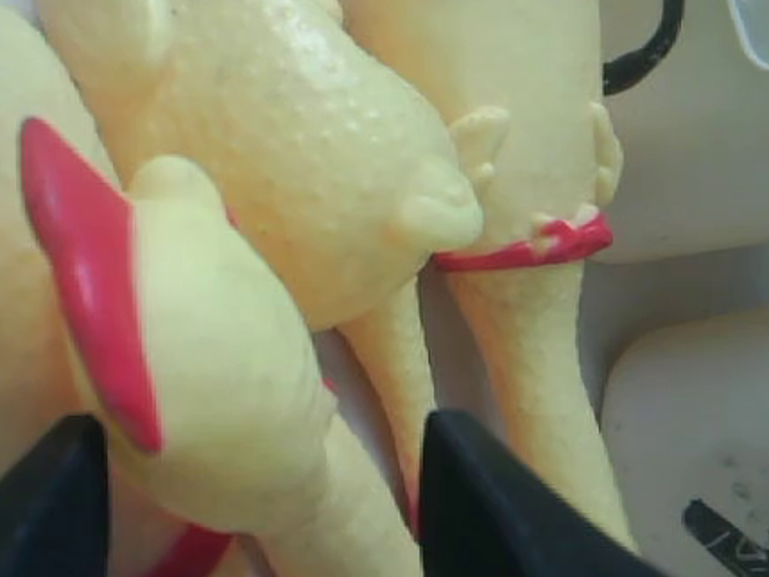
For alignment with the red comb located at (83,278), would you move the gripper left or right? Going by the photo, left.
